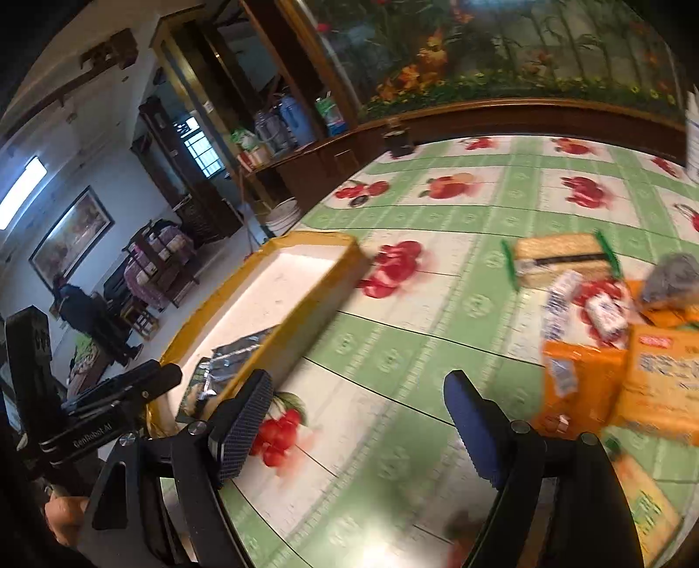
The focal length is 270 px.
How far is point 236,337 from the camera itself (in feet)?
1.010

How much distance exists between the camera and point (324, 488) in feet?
0.492

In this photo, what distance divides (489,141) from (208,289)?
2.765 m

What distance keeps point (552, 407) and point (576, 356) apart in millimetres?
34

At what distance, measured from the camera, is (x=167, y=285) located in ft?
8.738

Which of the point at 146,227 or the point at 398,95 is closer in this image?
the point at 398,95

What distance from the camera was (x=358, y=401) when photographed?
190 mm

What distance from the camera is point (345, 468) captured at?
15.6 cm

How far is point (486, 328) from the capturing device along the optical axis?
0.185 meters

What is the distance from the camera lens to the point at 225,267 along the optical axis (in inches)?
105.47

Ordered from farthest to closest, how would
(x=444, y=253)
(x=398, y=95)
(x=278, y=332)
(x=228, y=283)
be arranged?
(x=398, y=95) > (x=228, y=283) > (x=444, y=253) > (x=278, y=332)

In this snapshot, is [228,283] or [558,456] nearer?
[558,456]

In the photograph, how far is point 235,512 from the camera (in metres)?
0.152

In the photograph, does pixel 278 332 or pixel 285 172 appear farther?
pixel 285 172

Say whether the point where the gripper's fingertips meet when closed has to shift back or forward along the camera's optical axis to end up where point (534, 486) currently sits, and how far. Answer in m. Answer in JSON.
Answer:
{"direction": "back", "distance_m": 0.088}

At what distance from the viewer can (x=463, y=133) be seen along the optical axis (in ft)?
3.166

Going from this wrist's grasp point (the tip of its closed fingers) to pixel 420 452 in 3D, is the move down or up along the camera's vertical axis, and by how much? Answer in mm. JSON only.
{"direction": "down", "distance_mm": 58}

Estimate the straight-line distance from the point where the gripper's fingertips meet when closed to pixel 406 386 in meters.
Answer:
0.068

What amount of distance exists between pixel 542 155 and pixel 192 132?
17.872ft

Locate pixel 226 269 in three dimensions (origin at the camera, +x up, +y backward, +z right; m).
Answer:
(0.329, -2.613, -1.376)

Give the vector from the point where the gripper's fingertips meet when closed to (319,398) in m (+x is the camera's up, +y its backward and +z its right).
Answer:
(-0.042, -0.077, -0.031)

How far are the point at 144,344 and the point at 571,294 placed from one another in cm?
357.2

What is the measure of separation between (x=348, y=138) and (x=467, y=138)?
102.0 cm

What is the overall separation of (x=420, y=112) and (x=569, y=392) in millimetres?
1271

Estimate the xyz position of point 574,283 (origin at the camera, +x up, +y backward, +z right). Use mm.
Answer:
(12, -149, 160)

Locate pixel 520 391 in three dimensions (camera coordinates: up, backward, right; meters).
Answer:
(-0.058, -0.143, 0.105)

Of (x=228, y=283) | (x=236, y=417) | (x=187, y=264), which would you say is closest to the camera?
(x=236, y=417)
